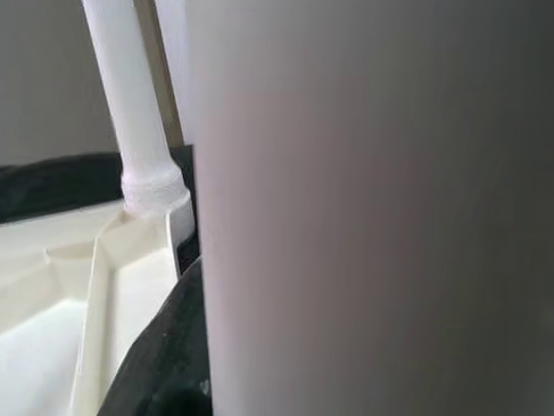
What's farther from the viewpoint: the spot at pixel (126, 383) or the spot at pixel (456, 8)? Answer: the spot at pixel (126, 383)
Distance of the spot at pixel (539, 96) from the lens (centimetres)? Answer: approx. 4.3 cm
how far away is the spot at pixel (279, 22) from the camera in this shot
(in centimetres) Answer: approx. 4.6 cm
